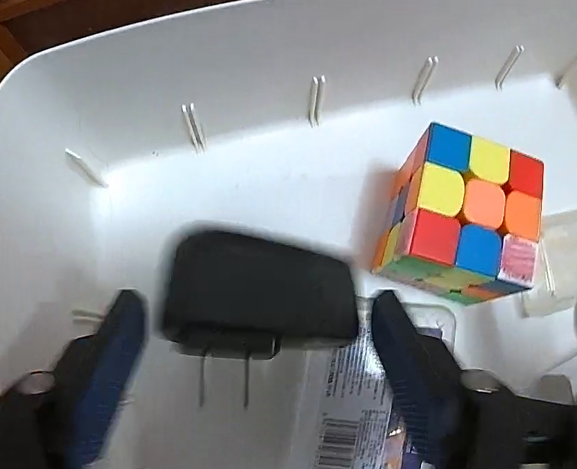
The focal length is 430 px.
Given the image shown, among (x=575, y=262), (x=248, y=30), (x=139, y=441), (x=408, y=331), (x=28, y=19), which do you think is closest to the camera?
(x=408, y=331)

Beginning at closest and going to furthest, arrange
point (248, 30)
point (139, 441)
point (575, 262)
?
point (248, 30) → point (139, 441) → point (575, 262)

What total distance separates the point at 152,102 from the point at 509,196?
0.14 m

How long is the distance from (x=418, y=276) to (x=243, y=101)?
0.338 feet

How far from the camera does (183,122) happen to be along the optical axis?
17.8cm

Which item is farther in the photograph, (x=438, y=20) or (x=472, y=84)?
(x=472, y=84)

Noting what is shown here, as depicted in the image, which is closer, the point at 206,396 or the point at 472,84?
the point at 206,396

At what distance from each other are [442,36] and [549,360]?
0.16 meters

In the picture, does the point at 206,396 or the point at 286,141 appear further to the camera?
the point at 286,141

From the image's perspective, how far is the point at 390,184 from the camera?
7.83 inches

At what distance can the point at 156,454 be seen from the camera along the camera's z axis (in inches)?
6.44

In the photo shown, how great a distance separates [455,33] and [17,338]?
205mm

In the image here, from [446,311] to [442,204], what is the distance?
0.07 meters

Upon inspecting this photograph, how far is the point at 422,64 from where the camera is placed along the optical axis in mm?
182

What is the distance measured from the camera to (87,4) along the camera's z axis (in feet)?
2.10

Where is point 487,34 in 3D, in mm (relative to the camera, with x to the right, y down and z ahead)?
(97, -91, 169)

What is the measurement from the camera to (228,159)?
0.649 feet

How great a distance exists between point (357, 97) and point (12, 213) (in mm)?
158

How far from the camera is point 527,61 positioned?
0.648ft

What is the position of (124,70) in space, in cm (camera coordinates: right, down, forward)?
(-5.8, -5.8, 13.5)

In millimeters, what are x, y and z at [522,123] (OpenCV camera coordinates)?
(135, -59, 211)

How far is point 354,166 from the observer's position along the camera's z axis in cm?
20.0

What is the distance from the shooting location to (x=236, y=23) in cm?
13.0
